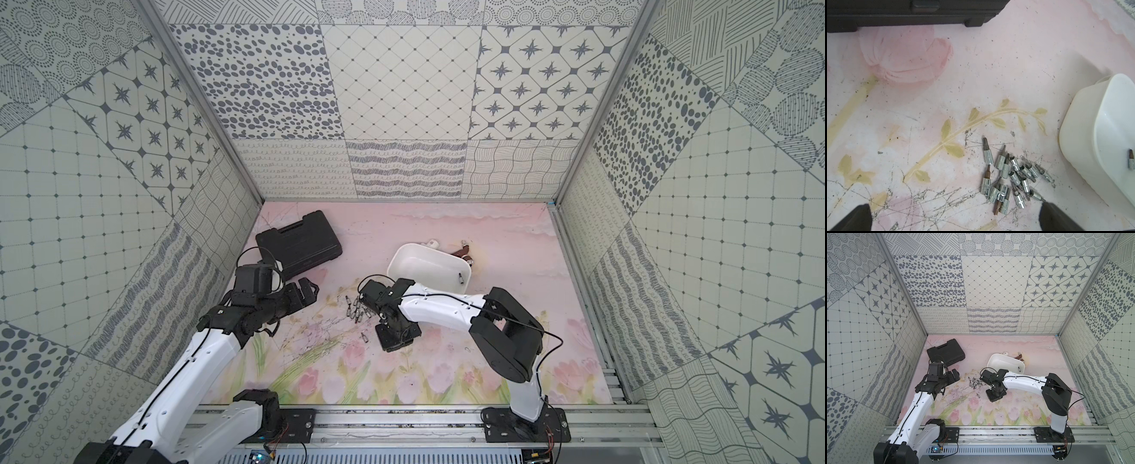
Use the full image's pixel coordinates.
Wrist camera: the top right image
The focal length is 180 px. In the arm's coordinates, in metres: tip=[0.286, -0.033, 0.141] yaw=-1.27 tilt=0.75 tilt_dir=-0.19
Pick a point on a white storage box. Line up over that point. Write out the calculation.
White storage box: pixel (1073, 136)
Going straight down, the gripper lands at: (913, 179)
Offset right in the picture ≈ 0.235 m
Offset up in the picture ≈ 0.046 m
Picture right, in the arm's axes = (cos(yaw), sin(yaw)) = (cos(-1.27), sin(-1.27)) = (0.296, -0.955)
Picture up, in the arm's axes = (-sin(yaw), cos(yaw)) = (0.955, 0.296)
Move = offset right × picture right + offset up × picture up = 0.235 × (0.296, -0.955) + 0.046 × (0.955, 0.296) = (0.113, -0.211) m
Goal = tip + move = (0.286, -0.033) + (0.113, -0.211) = (0.399, -0.244) m
Length of the move = √(0.113² + (-0.211)²) = 0.239 m
Lined up to begin with (within 0.02 m)? 0.239 ≥ 0.02, so no
